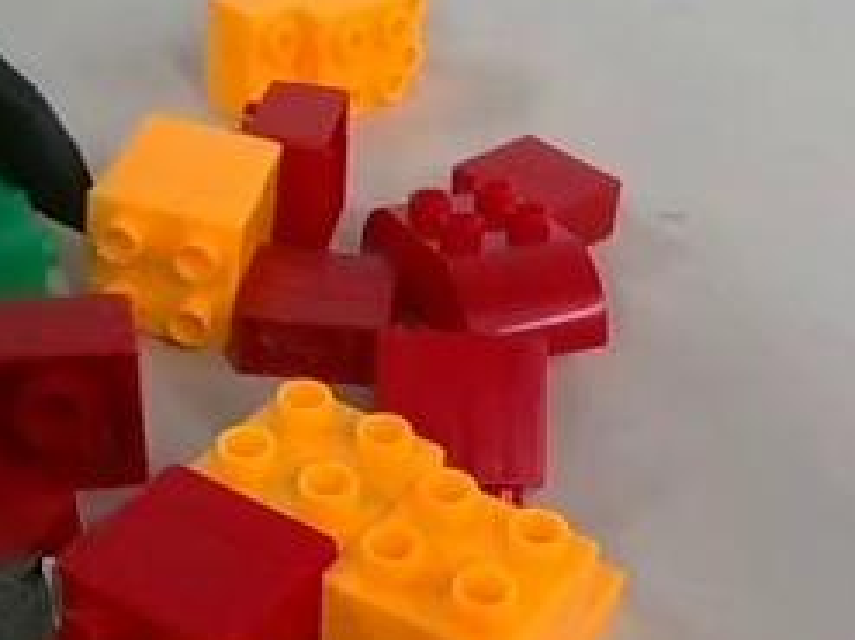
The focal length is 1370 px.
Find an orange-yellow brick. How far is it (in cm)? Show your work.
Location: (340, 19)
Edges: (209, 35), (423, 29)
Size in the image = √((423 − 209)² + (35 − 29)²) = 214 px
Physical size ≈ 5.8 cm
Depth = focal length × physical size ÷ size in the image = 1370 × 5.8 ÷ 214 = 37.1 cm
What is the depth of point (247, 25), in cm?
34.2
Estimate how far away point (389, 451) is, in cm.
21.8
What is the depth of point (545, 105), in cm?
38.7
